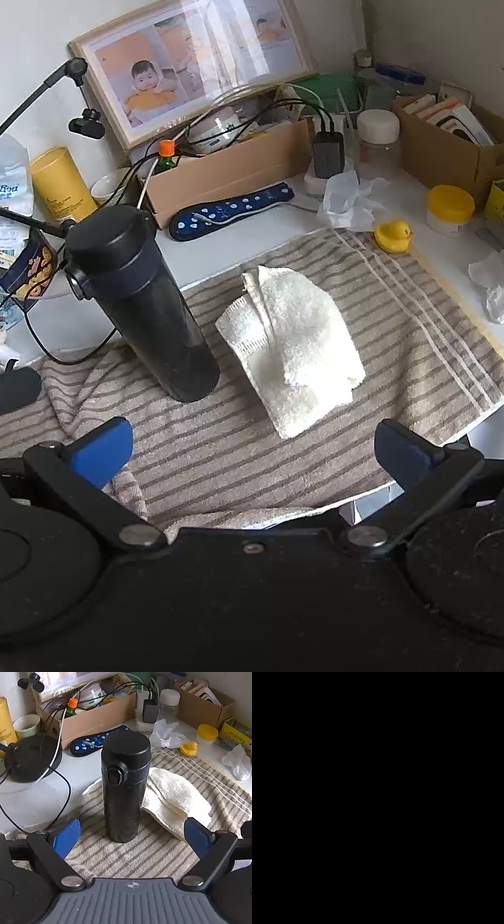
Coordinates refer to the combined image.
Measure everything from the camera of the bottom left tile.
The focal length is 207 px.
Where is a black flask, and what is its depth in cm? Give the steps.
Pixel: (124, 785)
Edges: (102, 786), (145, 786)
Size in pixels = 145 − 102 = 43 px
Physical size ≈ 5.6 cm
Depth = focal length × physical size / size in pixels = 207 × 5.6 / 43 = 27.0 cm
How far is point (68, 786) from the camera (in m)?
0.459
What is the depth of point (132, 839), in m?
0.377
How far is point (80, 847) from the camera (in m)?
0.355
